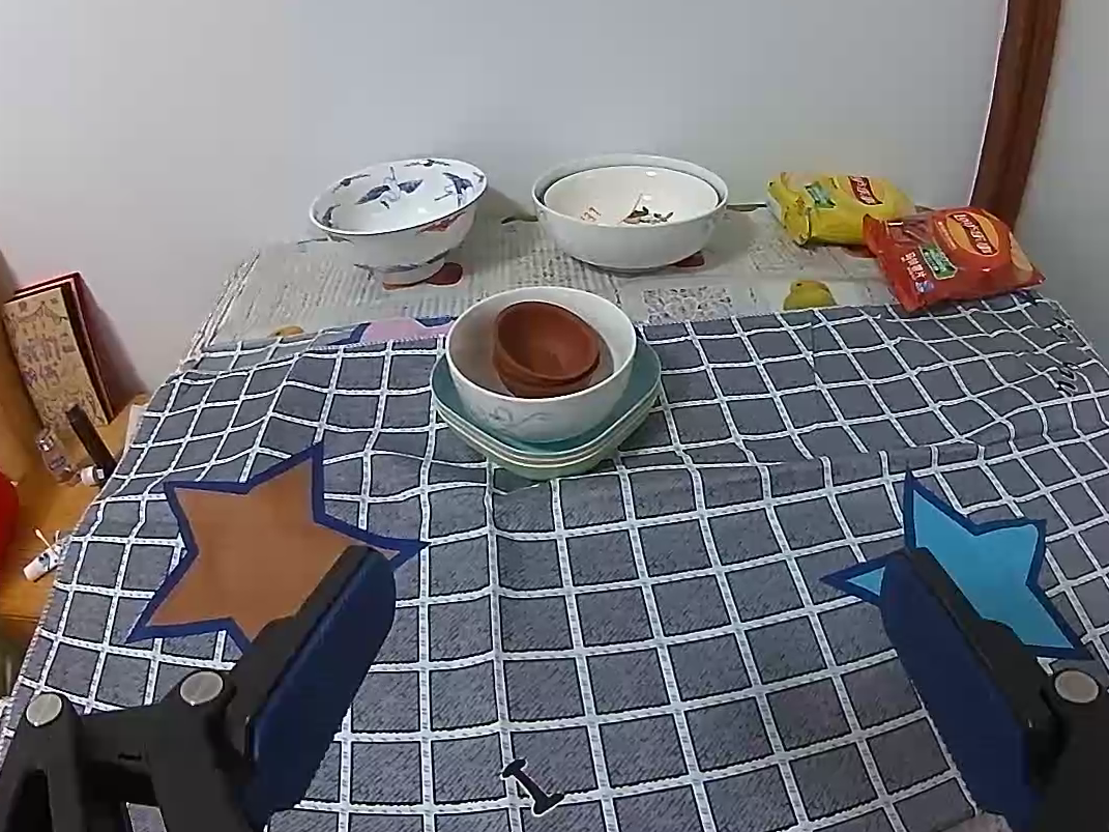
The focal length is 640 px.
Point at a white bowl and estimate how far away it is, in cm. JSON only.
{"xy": [524, 418], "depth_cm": 36.8}
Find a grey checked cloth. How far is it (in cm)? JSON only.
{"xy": [622, 703], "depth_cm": 28.8}
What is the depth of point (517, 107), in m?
0.650
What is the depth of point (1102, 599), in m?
0.317
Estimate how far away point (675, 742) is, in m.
0.272
